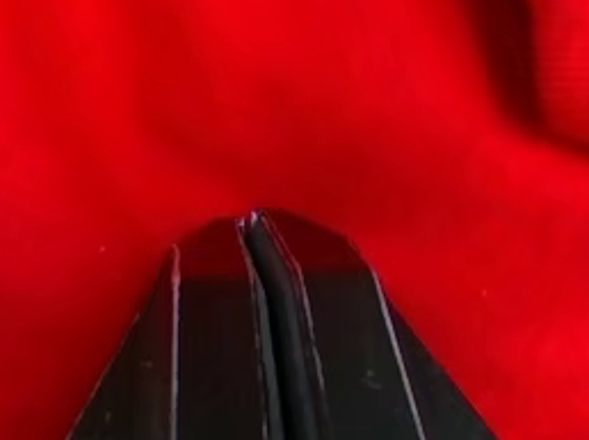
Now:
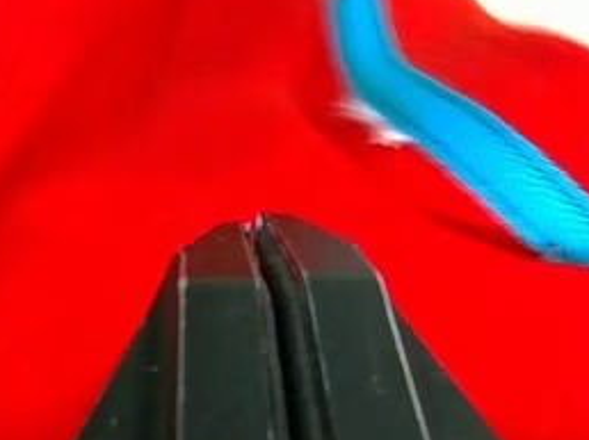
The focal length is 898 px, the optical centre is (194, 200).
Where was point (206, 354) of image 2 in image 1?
on the gripper
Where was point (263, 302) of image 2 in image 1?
on the gripper
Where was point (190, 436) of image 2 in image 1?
on the gripper
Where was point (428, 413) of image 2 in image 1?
on the gripper
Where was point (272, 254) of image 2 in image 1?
on the gripper
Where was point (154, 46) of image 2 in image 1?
out of view
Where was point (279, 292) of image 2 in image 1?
on the gripper
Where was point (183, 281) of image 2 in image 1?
on the gripper
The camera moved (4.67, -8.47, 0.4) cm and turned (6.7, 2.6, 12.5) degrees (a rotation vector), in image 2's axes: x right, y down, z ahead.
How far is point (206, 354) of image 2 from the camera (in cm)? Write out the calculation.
Same point in image 1: it moves with the camera, so can't triangulate
Depth by eye ~ 6.5 cm
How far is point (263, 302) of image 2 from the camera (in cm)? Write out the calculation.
Same point in image 1: it moves with the camera, so can't triangulate
Depth by eye ~ 7.0 cm
